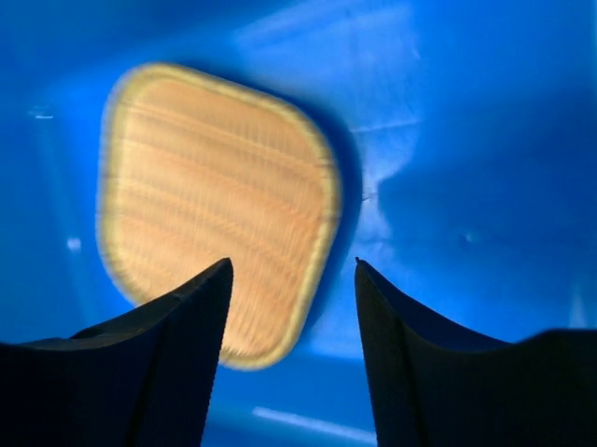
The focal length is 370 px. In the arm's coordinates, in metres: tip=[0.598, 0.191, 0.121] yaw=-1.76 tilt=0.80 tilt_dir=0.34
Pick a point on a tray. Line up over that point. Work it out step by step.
Tray: pixel (215, 205)
Going straight down, the gripper lands at: (367, 224)
Gap right in the picture ~ -0.098 m
Gap up in the picture ~ 0.009 m
Picture right, in the arm's axes = (cos(yaw), sin(yaw)) = (cos(-1.76), sin(-1.76)) = (-0.188, -0.982)
Picture up, in the arm's axes = (-sin(yaw), cos(yaw)) = (0.982, -0.188)
Move = gap right * picture right + gap up * picture up = -0.098 * (-0.188, -0.982) + 0.009 * (0.982, -0.188) = (0.027, 0.095) m
Target = tip + move = (0.598, 0.191) + (0.027, 0.095) = (0.625, 0.286) m
Distance to move = sqrt(0.027**2 + 0.095**2) = 0.099 m
Lined up already (within 0.02 m)? 0.099 >= 0.02, so no
